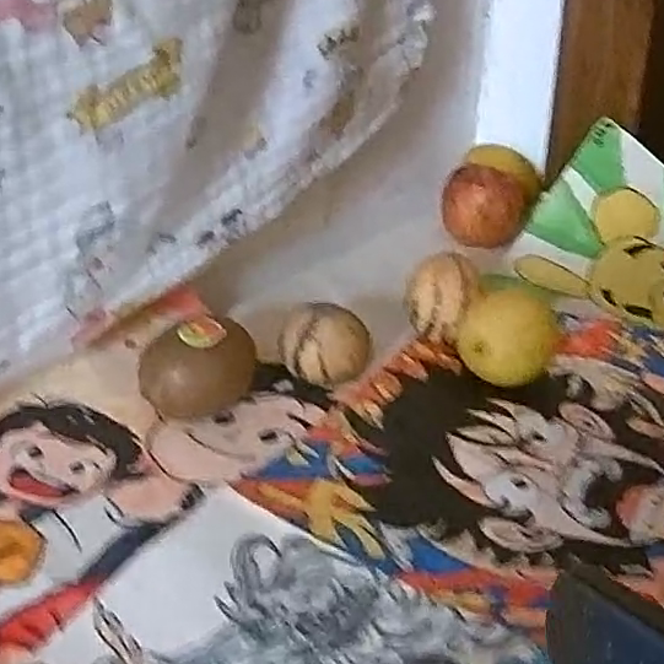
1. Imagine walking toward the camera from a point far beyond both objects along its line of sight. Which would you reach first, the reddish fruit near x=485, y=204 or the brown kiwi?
The reddish fruit
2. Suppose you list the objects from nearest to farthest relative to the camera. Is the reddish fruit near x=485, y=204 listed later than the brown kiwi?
Yes
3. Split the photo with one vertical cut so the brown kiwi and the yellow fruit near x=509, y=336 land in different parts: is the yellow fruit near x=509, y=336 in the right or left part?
Right
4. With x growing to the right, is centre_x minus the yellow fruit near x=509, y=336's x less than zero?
Yes
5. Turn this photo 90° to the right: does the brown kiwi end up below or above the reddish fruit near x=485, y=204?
Above
